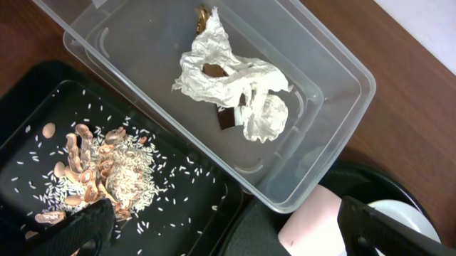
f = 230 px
Operator: Is the black tray located at [45, 100] left or right of the robot hand?
Robot: left
Operator: In the approach direction, what's the distance between the fingertips and the black tray located at [45, 100] (centimeters)? Leave out the unit.
Robot: 18.8
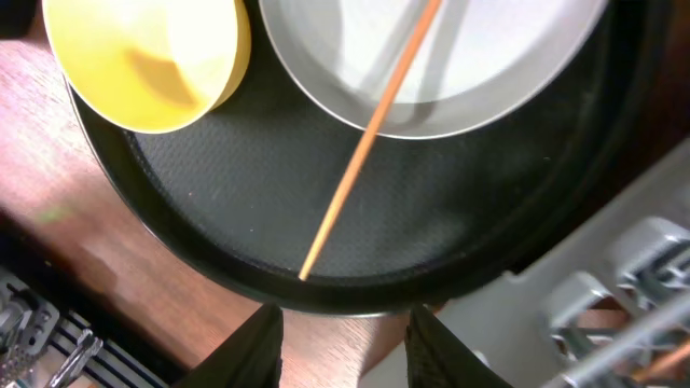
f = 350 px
Operator: Is the bowl located at [152, 54] left or right of the robot hand?
Robot: left
Operator: In the approach direction, what's the distance between the fingertips and the bowl located at [152, 54] (centimeters)? Leave out the unit.
Robot: 19.0
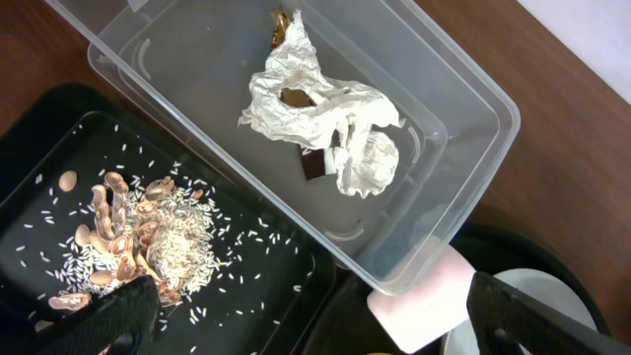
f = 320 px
Operator: Is the black tray located at [64, 137] left or right of the robot hand?
Robot: left
Operator: In the approach direction, what's the distance between the fingertips and the black tray located at [64, 137] (centimeters)? Leave out the unit.
Robot: 18.9
